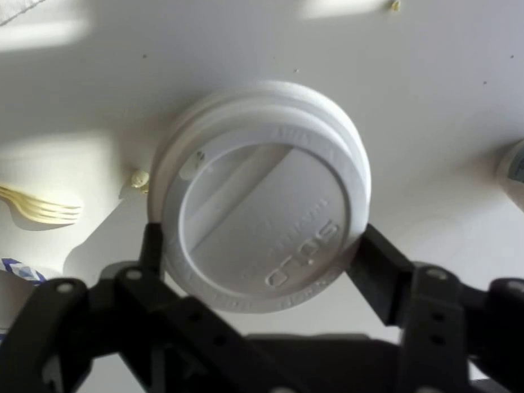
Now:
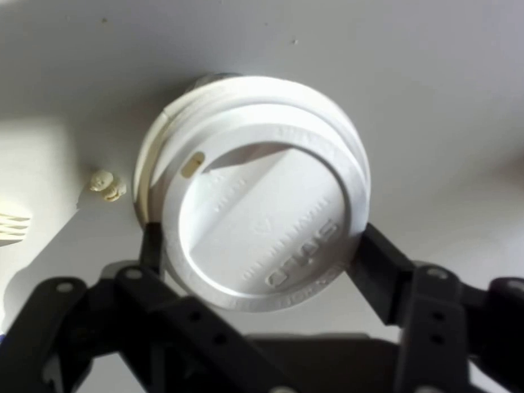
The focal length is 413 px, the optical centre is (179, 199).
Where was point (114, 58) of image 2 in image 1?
[151, 85]
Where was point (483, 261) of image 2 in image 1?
[446, 238]
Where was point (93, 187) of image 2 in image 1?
[133, 184]
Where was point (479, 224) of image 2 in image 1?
[443, 209]
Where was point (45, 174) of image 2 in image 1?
[94, 173]
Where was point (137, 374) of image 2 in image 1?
on the gripper
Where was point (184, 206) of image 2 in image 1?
moved
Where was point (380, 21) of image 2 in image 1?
[364, 54]
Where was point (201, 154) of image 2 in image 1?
moved
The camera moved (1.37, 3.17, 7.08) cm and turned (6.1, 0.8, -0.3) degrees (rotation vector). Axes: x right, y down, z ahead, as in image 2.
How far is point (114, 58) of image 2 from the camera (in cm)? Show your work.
In image 1: (151, 85)
Lens distortion: small
With the camera's turn undone = (151, 85) rotated by (-6.1, -0.8, 0.3) degrees = (146, 131)
Shift in y = 131 - 58 = 73 px
Pixels from centre = 131 - 199 = -68 px
Depth = (focal length × move down - pixels from centre × move ahead) / shift = (413 × 3.17 - (-68) × 7.08) / 73 = (1309.21 - (-481.44)) / 73 = 1790.65 / 73 = 24.5 cm
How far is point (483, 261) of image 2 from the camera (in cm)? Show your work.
In image 1: (446, 238)
Lens distortion: small
With the camera's turn undone = (446, 238) rotated by (-6.1, -0.8, 0.3) degrees = (442, 284)
Shift in x = 442 - 483 = -41 px
Pixels from centre = 442 - 179 = 263 px
Depth = (focal length × move right - pixels from centre × move ahead) / shift = (413 × 1.37 - 263 × 7.08) / (-41) = (565.81 - 1862.04) / (-41) = -1296.23 / (-41) = 31.6 cm
